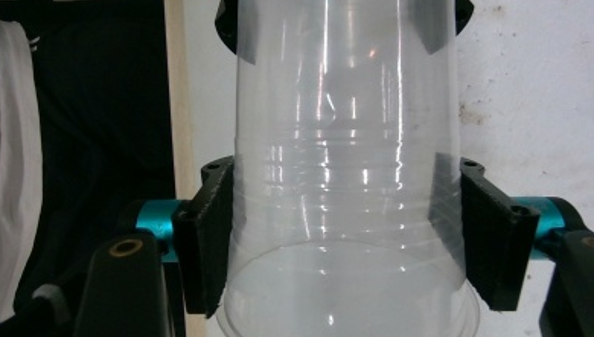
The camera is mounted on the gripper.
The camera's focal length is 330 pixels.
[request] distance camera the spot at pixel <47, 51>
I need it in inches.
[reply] About 13.1 in.
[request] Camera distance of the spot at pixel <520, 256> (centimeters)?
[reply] The depth is 7.2 cm.
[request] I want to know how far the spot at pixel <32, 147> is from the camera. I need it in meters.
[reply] Estimated at 0.310 m.
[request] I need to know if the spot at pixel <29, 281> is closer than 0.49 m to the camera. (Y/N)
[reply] Y
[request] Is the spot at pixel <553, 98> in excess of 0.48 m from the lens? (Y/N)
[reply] N
